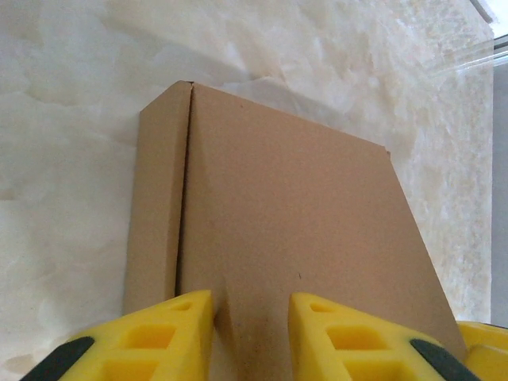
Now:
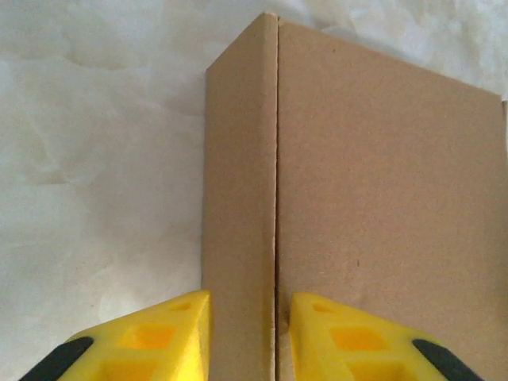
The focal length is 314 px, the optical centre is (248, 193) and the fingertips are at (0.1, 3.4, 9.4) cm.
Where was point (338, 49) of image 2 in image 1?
[245, 106]
